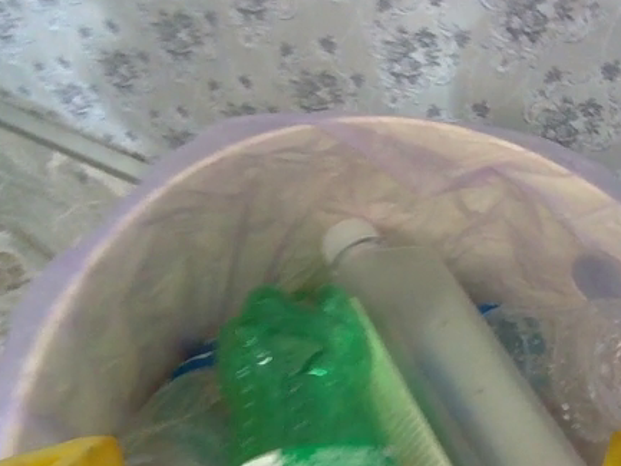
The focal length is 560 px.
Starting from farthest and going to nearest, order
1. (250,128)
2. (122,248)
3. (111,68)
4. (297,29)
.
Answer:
(111,68) → (297,29) → (250,128) → (122,248)

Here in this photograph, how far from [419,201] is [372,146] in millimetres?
44

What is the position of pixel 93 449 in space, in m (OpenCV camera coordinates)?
(-0.033, 0.033, 0.088)

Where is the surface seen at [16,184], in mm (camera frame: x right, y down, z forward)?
(-271, -45, 542)

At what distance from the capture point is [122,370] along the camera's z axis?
0.748 ft

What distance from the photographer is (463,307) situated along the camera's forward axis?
24.6cm

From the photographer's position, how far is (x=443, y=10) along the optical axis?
34.0 centimetres

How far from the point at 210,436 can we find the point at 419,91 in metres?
0.272

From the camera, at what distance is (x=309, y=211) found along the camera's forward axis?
260mm

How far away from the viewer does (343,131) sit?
0.762ft

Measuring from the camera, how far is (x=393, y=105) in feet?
1.350

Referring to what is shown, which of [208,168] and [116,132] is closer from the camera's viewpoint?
[208,168]

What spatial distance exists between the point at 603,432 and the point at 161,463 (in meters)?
0.187

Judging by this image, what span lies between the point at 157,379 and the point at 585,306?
0.206m

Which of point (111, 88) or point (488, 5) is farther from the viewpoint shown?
point (111, 88)

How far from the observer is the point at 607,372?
247 mm

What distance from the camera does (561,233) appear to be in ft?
0.791

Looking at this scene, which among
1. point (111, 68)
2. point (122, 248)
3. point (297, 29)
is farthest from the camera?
point (111, 68)

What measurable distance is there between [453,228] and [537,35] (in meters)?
0.142

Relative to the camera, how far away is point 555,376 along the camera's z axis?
250mm

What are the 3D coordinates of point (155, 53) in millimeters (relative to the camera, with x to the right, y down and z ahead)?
(-124, -145, 467)

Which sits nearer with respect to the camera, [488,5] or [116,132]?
[488,5]

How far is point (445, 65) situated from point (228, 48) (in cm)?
16.6
